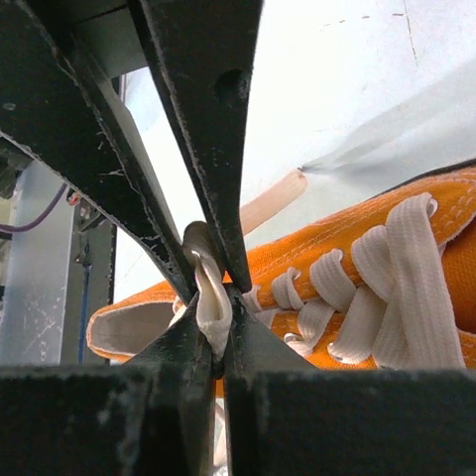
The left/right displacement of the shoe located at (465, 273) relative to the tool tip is 64mm to the right.
